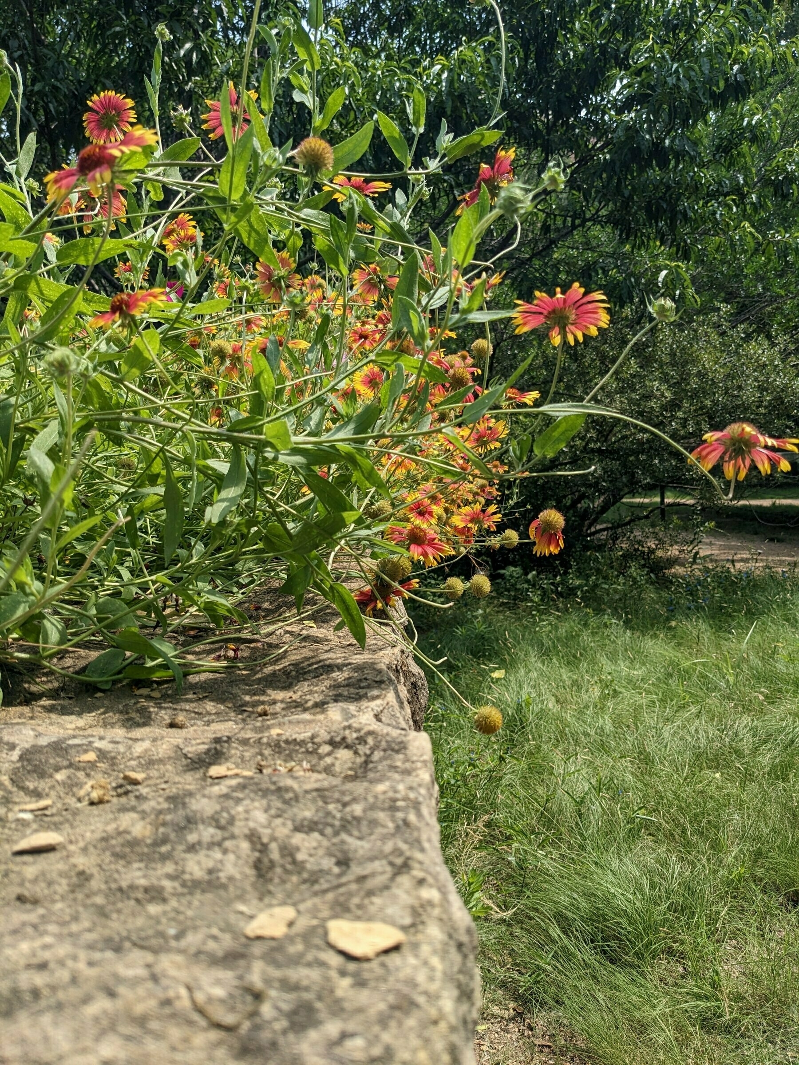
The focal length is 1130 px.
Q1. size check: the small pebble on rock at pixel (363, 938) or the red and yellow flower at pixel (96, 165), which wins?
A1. red and yellow flower

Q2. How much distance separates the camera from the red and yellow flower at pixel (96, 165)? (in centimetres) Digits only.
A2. 54.6

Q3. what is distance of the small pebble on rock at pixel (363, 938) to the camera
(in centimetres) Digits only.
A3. 42.4

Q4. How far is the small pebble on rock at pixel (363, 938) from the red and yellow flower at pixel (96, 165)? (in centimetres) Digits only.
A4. 37.5

